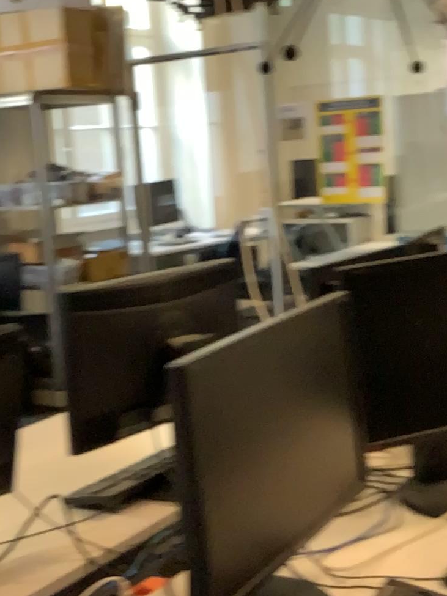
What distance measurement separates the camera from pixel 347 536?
1.89 metres

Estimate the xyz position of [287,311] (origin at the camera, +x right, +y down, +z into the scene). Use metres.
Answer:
(0.10, 0.02, 1.60)

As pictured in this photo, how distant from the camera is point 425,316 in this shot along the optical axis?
6.39 feet

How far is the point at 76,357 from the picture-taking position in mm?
2088

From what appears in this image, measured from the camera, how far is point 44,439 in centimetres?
217

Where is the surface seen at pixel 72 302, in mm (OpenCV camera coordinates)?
(-317, 9, 2070)

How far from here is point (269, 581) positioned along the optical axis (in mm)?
1685

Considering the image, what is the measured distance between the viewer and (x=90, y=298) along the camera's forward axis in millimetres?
2094

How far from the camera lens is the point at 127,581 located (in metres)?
1.80

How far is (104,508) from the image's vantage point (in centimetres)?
214

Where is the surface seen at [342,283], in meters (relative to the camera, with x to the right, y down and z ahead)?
(0.22, -0.03, 1.86)

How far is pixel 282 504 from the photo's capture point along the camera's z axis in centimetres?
155
